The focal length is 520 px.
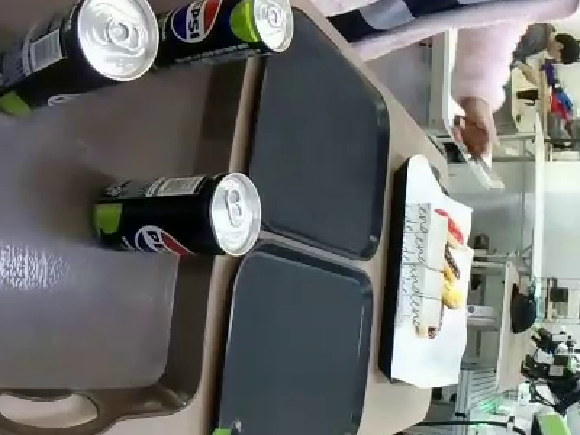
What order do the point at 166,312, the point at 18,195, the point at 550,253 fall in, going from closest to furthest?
1. the point at 18,195
2. the point at 166,312
3. the point at 550,253

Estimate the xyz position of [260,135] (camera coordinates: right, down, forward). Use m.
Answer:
(-0.032, -0.087, 0.549)

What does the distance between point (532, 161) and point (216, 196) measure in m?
3.62

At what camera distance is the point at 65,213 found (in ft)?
1.15

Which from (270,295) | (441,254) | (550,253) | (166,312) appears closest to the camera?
(166,312)

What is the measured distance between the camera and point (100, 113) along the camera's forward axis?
0.37 m

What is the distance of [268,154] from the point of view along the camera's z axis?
562 millimetres

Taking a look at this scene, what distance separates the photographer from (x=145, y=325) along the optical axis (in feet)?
1.35

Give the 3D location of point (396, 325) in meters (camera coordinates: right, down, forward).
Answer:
(0.173, 0.175, 0.826)

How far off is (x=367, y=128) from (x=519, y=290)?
2034mm

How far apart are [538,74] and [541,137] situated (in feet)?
1.44

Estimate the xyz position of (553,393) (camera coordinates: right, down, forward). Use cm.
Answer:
(53.1, 35.1, 92.2)

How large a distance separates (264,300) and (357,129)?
31.4 cm

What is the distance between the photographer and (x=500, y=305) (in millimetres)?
2387

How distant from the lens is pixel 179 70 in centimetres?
44.1

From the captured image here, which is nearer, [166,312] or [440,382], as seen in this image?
[166,312]

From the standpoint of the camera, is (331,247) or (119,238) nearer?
(119,238)

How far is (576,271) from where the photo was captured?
10.978 feet

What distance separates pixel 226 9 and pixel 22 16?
5.58 inches

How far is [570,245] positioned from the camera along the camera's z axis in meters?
3.38

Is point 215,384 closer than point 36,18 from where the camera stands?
No

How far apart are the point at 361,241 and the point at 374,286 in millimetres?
93

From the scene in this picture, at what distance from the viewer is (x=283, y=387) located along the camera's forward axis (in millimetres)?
586
